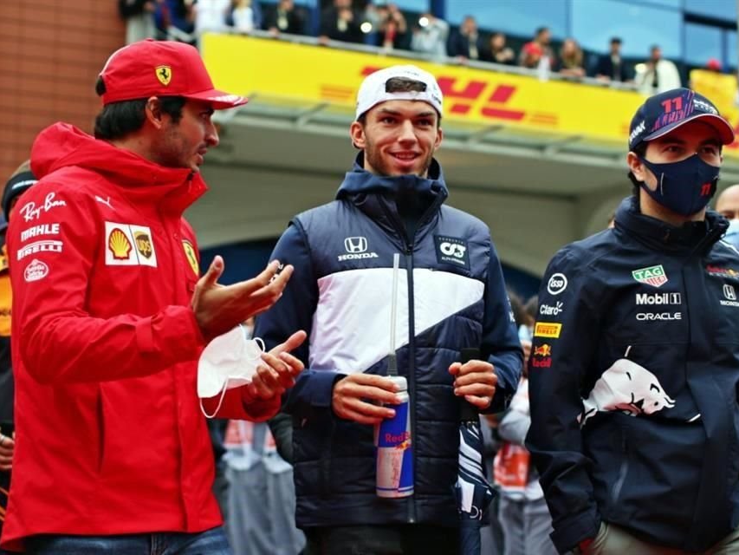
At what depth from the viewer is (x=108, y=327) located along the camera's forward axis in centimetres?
298

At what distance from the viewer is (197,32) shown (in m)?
15.9

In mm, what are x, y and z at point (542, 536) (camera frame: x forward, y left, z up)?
(7477, -1103, -1646)

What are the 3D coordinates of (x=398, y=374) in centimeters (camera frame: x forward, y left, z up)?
(370, -9, -30)

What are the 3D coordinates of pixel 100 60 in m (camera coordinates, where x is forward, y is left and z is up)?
(17.72, 4.03, 3.26)

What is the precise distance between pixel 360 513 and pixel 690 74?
64.7 feet

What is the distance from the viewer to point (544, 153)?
19102 millimetres

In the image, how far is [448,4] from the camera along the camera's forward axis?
69.9 ft

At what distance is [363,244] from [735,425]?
4.31 feet

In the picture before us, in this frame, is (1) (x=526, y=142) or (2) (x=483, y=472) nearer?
(2) (x=483, y=472)

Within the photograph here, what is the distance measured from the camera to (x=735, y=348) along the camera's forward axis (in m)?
3.82

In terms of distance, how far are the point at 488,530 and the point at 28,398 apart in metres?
5.18

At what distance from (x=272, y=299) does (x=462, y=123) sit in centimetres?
1487

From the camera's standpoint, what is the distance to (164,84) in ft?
11.6

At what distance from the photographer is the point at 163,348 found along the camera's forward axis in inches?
117

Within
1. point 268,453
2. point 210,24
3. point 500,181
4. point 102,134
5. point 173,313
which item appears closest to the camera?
point 173,313

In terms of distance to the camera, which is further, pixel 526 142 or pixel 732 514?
pixel 526 142

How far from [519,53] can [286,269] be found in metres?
19.1

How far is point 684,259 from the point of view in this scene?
12.7 feet

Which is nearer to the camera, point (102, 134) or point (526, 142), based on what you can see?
point (102, 134)

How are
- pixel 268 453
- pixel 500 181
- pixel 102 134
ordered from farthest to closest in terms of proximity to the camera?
pixel 500 181
pixel 268 453
pixel 102 134

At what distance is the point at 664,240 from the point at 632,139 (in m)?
0.40

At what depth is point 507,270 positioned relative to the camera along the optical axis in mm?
22574
